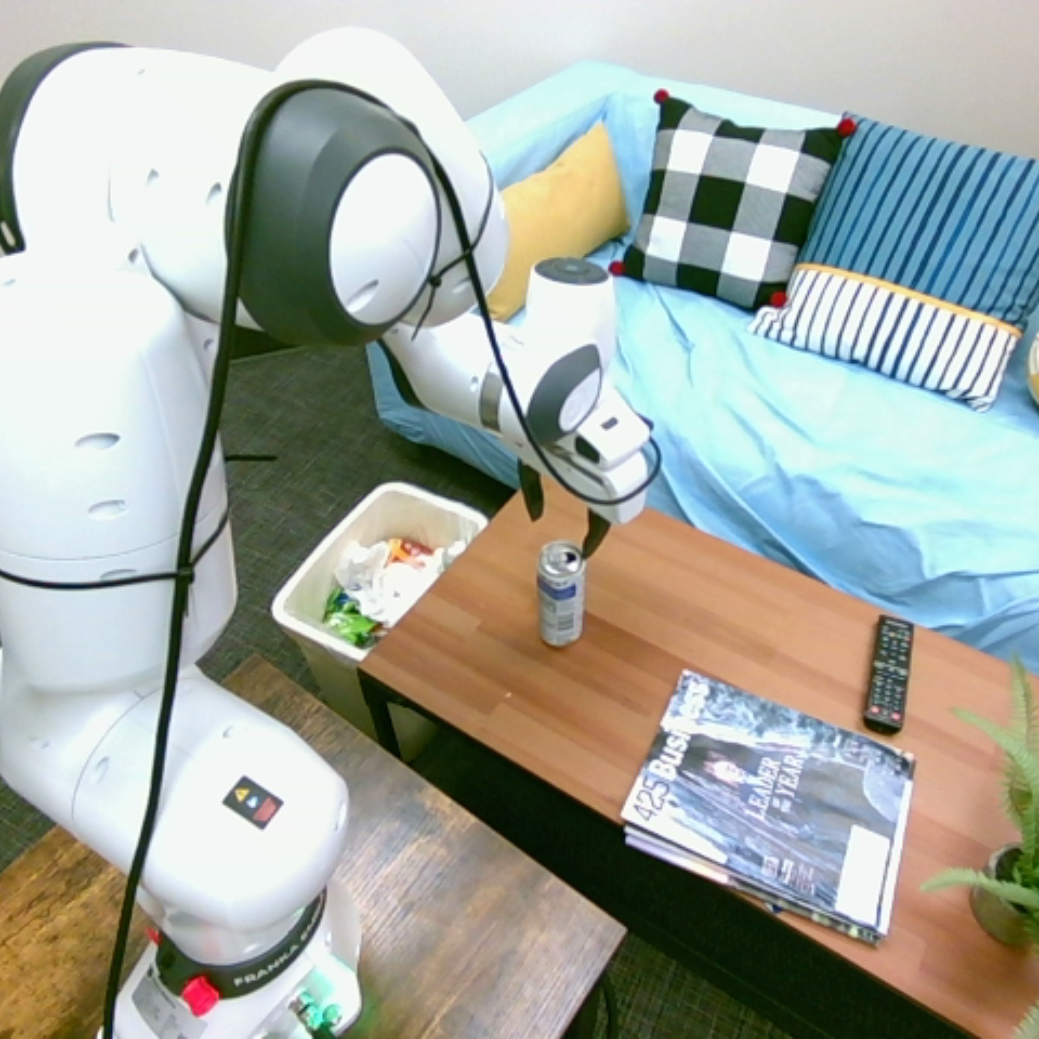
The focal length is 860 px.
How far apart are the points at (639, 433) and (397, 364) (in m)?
0.248
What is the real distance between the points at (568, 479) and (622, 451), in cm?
10.0
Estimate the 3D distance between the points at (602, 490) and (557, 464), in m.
0.066
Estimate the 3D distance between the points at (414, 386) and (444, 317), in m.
0.222
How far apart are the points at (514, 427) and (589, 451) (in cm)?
12.0
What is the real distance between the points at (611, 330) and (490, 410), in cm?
14.5
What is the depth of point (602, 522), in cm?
94.1
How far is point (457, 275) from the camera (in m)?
0.517
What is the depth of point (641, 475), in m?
0.864
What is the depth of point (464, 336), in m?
0.750
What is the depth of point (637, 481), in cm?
86.3
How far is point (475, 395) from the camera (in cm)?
74.2
